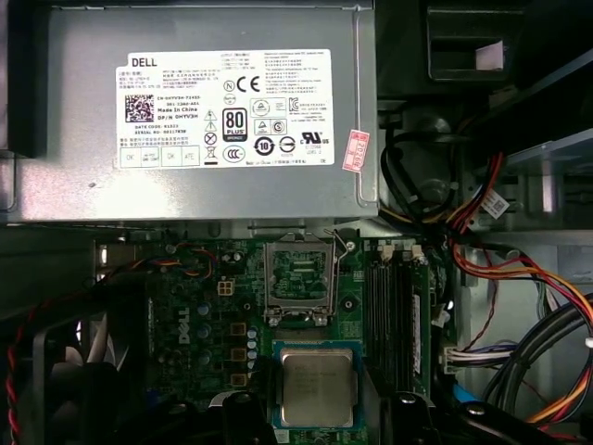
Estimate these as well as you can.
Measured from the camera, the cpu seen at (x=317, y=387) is 5.5 inches away.
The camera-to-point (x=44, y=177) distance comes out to 5.1 inches.
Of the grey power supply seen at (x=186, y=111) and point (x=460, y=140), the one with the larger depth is point (x=460, y=140).
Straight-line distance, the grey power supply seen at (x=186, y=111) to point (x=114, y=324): 5.0 inches.
